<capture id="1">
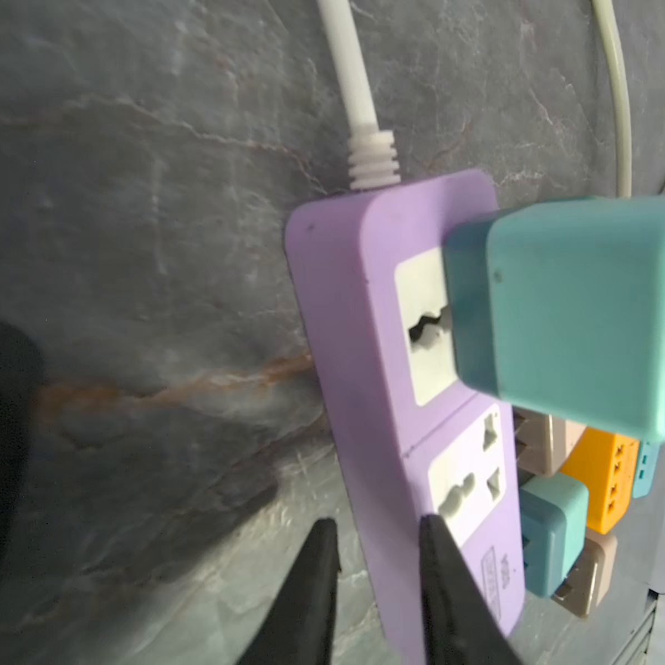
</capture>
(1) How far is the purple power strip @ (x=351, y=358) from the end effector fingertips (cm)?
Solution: 4.4 cm
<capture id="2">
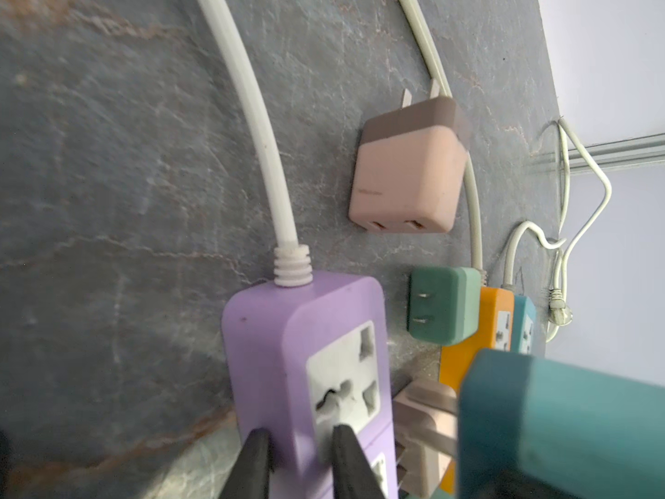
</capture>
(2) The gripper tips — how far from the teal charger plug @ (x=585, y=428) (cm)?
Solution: 7.0 cm
